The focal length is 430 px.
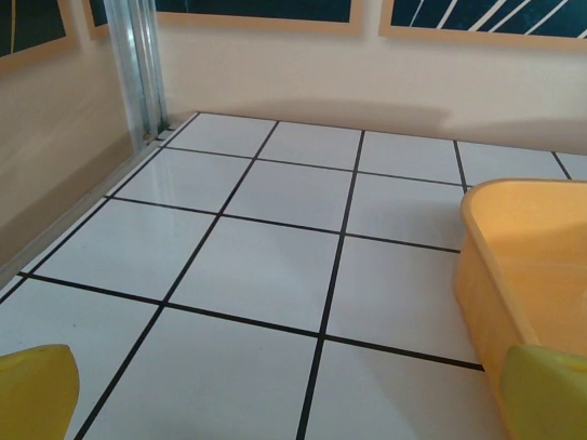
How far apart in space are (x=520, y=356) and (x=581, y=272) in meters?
0.25

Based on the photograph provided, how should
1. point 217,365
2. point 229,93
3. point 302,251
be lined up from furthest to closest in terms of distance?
point 229,93 > point 302,251 > point 217,365

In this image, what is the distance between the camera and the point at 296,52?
18.23 inches

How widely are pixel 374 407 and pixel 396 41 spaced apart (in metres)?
0.36

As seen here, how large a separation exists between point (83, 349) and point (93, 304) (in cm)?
3.5

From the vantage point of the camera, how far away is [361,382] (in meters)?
0.23

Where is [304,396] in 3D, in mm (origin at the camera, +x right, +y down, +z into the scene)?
(5, 89, 217)

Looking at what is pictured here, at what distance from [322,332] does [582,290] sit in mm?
172

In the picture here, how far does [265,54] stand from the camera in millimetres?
471

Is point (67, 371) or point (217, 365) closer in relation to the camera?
point (67, 371)

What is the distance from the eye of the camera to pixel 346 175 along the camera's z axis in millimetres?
402

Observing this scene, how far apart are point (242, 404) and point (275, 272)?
0.10m

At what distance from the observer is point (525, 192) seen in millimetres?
271

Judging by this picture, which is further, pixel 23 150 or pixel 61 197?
pixel 61 197

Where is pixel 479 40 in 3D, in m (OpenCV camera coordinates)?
(0.183, -0.177, 0.420)

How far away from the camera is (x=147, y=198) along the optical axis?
36.1 centimetres

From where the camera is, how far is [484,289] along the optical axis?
0.22 m

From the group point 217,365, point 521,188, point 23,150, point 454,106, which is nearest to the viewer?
point 217,365

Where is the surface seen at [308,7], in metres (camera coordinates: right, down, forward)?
(0.016, -0.220, 0.435)

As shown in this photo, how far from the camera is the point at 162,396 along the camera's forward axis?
214 mm

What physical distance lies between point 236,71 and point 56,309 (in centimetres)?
33.3

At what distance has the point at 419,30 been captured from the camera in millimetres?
426

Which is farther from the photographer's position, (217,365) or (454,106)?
(454,106)
